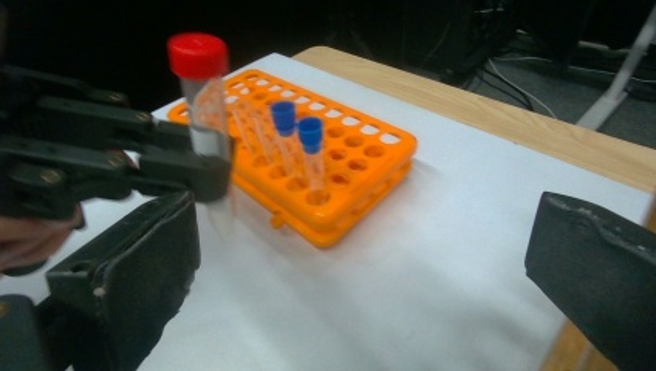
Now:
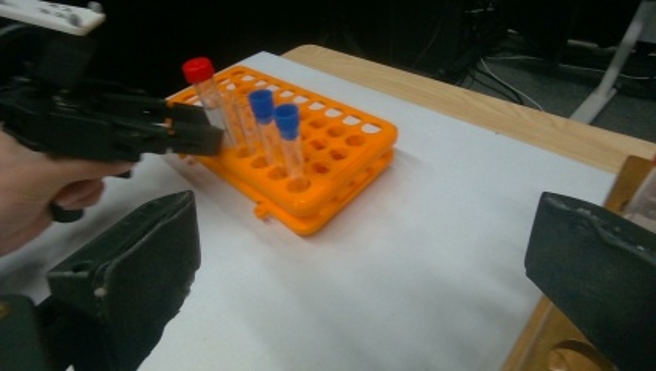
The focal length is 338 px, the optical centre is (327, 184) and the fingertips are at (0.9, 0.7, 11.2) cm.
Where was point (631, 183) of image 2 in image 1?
out of view
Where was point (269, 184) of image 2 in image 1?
[288, 195]
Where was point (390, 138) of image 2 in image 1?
[410, 149]
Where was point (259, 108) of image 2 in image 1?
[281, 121]
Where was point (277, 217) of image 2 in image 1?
[295, 228]
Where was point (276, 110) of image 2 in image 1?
[299, 124]
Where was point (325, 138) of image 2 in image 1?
[343, 148]
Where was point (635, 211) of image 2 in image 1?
out of view
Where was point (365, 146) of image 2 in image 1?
[385, 157]
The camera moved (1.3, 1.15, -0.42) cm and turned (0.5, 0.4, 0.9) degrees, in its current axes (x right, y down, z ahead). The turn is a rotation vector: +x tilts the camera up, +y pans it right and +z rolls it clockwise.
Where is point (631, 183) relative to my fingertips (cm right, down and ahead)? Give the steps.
Same point in image 1: out of view, so can't triangulate
Estimated depth: about 17.2 cm
Right of the camera: about 15.7 cm
Down from the camera: about -0.1 cm
From the fingertips = (right, down, depth) - fingertips = (15.7, -0.1, 17.2) - (0.9, 0.7, 11.2) = (14.8, -0.8, 6.0) cm
Would the fingertips close on that exact spot? no
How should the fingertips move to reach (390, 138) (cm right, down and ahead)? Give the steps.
Same point in image 1: (410, 149)
Lens distortion: small
Corrected for the turn = (410, 149) rotated by (-0.5, -0.4, -0.9) degrees = (407, 151)
Parallax in x = 407 - 390 = 17 px
Pixels from centre = 407 - 327 = 80 px
Depth = (focal length * move right - pixels from centre * move ahead) / parallax = (338 * 1.3 - 80 * (-0.42)) / 17 = (439.4 - (-33.6)) / 17 = 473 / 17 = 27.8 cm
Right of the camera = (x - centre x) * depth / focal length = (390 - 327) * 27.8 / 338 = 5.2 cm
Down from the camera = (y - centre y) * depth / focal length = (138 - 184) * 27.8 / 338 = -3.8 cm
From the fingertips = (right, down, depth) - fingertips = (5.2, -3.8, 27.8) - (0.9, 0.7, 11.2) = (4.3, -4.5, 16.6) cm
Would the fingertips close on that exact spot? no
